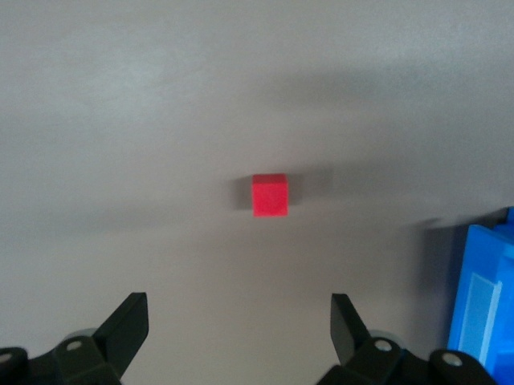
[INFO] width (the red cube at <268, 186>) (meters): 0.03
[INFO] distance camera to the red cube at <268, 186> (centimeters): 30
